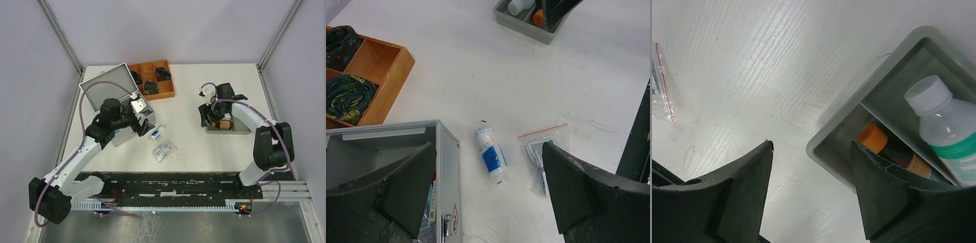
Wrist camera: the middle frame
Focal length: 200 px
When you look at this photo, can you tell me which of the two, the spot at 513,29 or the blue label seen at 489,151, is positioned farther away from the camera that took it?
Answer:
the spot at 513,29
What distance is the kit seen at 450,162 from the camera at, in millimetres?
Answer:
281 mm
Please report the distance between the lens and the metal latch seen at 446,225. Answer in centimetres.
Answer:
21.3 cm
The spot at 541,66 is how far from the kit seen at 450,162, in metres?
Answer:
0.259 m
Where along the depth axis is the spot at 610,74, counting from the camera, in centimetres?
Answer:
38.1 cm
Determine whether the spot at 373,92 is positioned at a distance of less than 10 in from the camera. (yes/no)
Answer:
no
